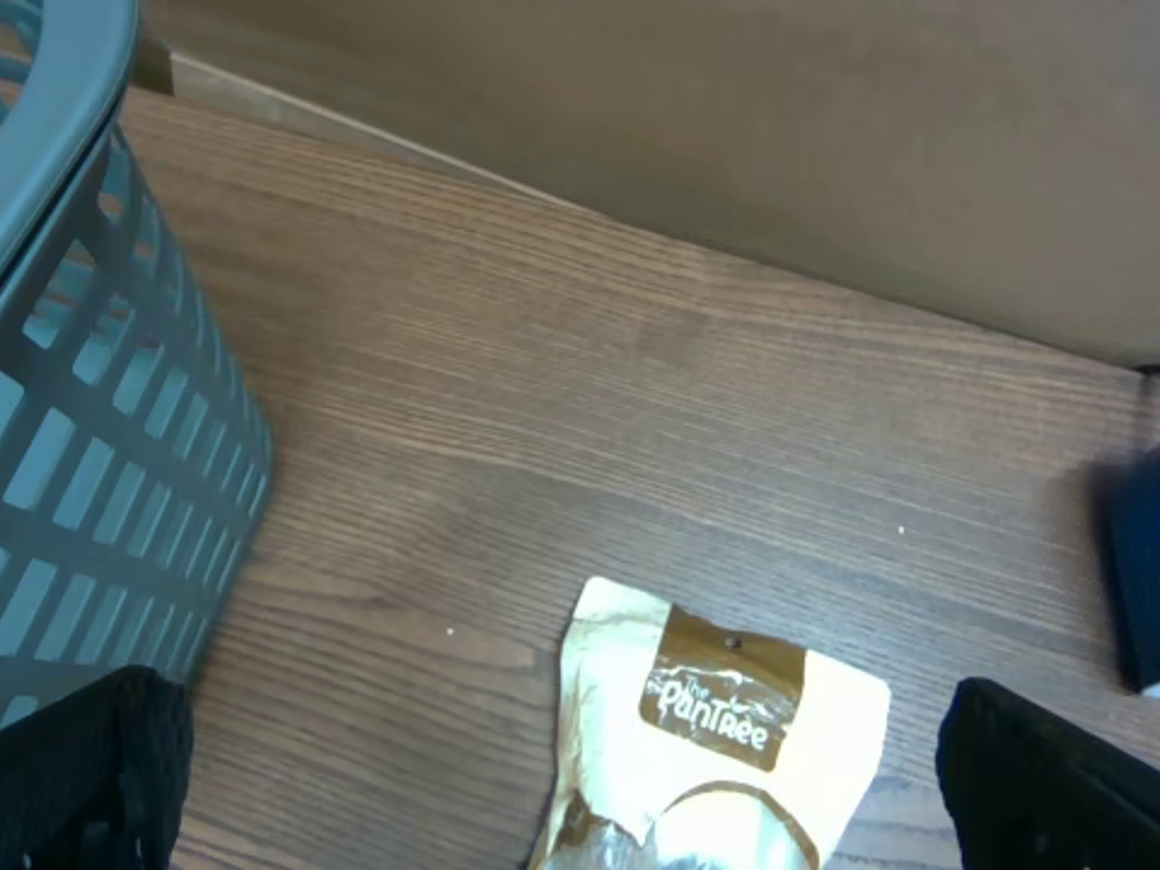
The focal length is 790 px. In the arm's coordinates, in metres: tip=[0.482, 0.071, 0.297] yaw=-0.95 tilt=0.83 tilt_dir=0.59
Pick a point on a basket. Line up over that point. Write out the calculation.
Basket: at (25, 431)
Spot straight below the gripper: (532, 739)
Gap right in the picture ≈ -0.124 m
Gap up in the picture ≈ 0.065 m
Picture right, in the arm's axes = (cos(yaw), sin(yaw)) = (cos(-0.95), sin(-0.95)) = (0.582, -0.813)
Picture up, in the arm's axes = (-sin(yaw), cos(yaw)) = (0.813, 0.582)
Move = gap right · picture right + gap up · picture up = -0.124 · (0.582, -0.813) + 0.065 · (0.813, 0.582) = (-0.019, 0.139) m
New position = tip + move = (0.482, 0.071) + (-0.019, 0.139) = (0.463, 0.210) m
Distance to move = √((-0.019)² + 0.139²) = 0.140 m
Already lined up (within 0.02 m)? 0.140 ≥ 0.02, so no
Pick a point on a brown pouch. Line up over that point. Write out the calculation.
Brown pouch: at (723, 726)
Spot straight below the gripper: (532, 739)
Gap right in the picture ≈ 0.086 m
Gap up in the picture ≈ 0.006 m
Picture right, in the arm's axes = (cos(yaw), sin(yaw)) = (cos(-0.95), sin(-0.95)) = (0.582, -0.813)
Picture up, in the arm's axes = (-sin(yaw), cos(yaw)) = (0.813, 0.582)
Move = gap right · picture right + gap up · picture up = 0.086 · (0.582, -0.813) + 0.006 · (0.813, 0.582) = (0.055, -0.066) m
New position = tip + move = (0.482, 0.071) + (0.055, -0.066) = (0.537, 0.005) m
Distance to move = √(0.055² + (-0.066)²) = 0.086 m
Already lined up (within 0.02 m)? 0.086 ≥ 0.02, so no
